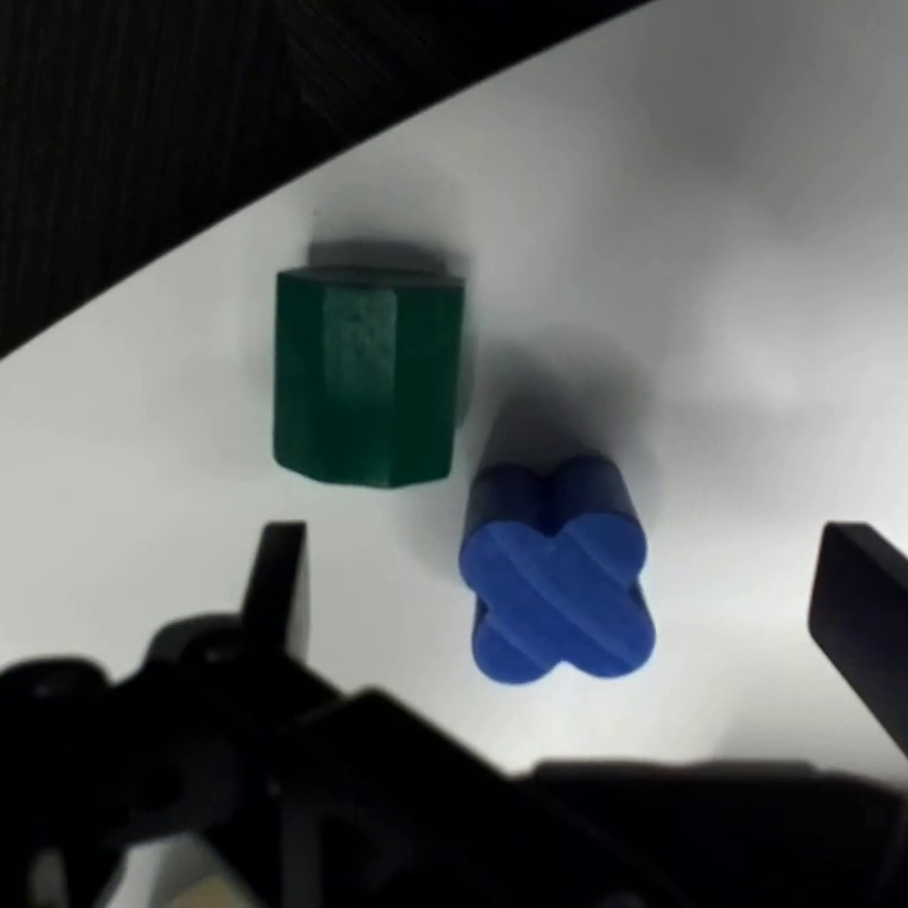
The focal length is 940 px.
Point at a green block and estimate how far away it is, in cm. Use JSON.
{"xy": [366, 334], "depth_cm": 17.0}
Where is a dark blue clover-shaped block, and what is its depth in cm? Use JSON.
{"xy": [554, 547], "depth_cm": 18.6}
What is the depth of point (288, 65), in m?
0.854
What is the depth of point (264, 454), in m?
0.223
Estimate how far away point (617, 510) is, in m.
0.186
